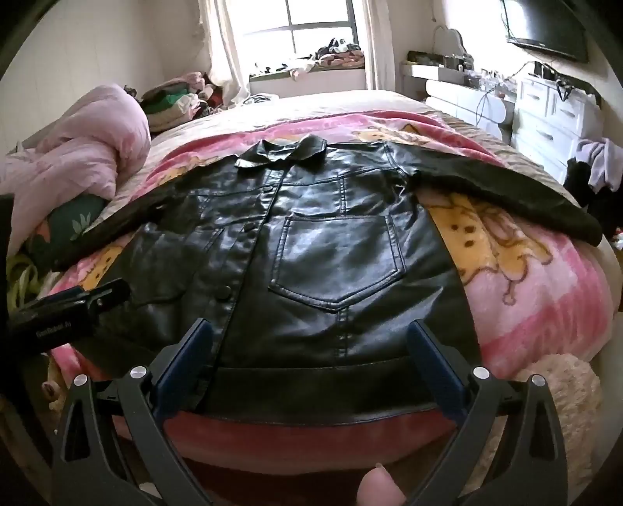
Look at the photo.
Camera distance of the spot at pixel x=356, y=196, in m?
Around 0.332 m.

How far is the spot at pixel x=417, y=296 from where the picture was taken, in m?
That's 0.177 m.

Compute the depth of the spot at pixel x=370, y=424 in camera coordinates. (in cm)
12.4 cm or so.

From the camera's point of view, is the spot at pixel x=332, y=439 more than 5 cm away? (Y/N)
Y.

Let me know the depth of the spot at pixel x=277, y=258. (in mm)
Roughly 251 mm.

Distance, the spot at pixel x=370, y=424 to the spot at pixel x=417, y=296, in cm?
approx 10.6 cm

